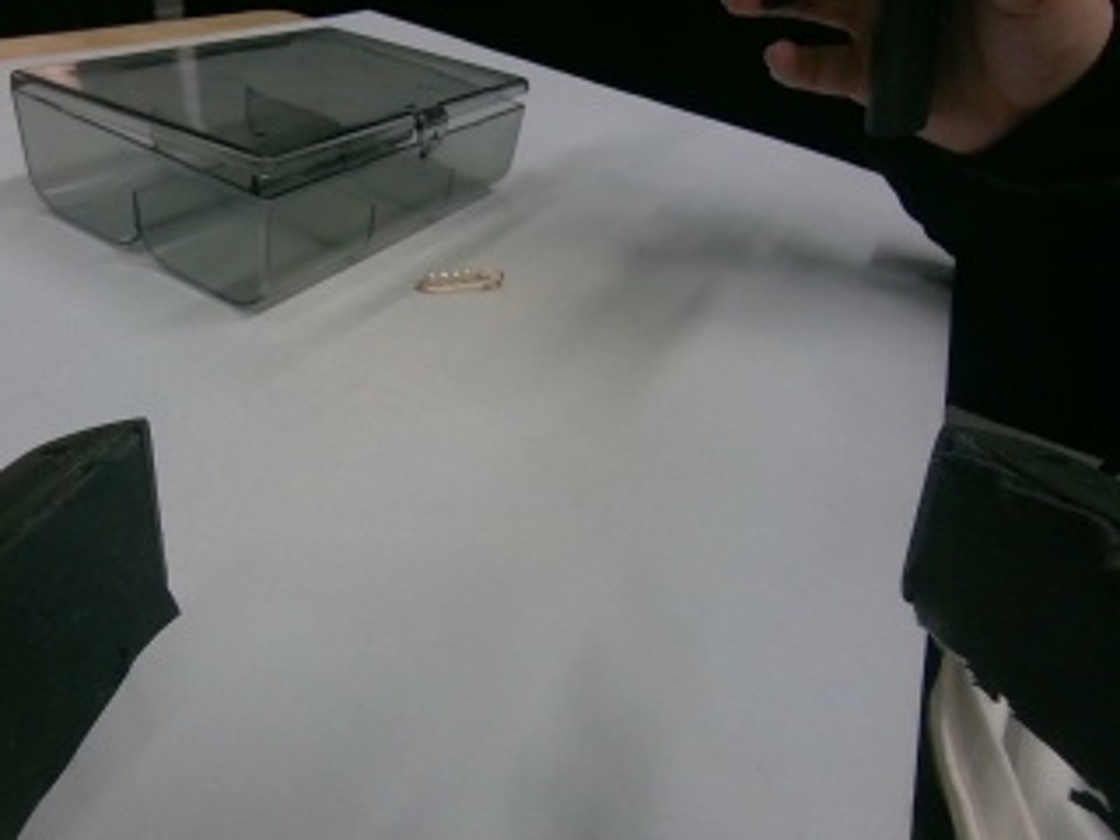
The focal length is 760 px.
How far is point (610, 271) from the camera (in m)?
0.340
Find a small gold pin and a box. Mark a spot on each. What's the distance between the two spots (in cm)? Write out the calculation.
Small gold pin: at (470, 278), depth ≈ 31.2 cm
Box: at (253, 155), depth ≈ 23.7 cm
Gap in the image plane ≈ 7.3 cm
Depth gap = 31.2 - 23.7 = 7.5 cm
Total distance = sqrt(gap in the image plane^2 + depth gap^2) = sqrt(7.3^2 + 7.5^2) = 10.5 cm
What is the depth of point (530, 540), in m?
0.203
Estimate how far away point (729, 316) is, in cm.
32.6
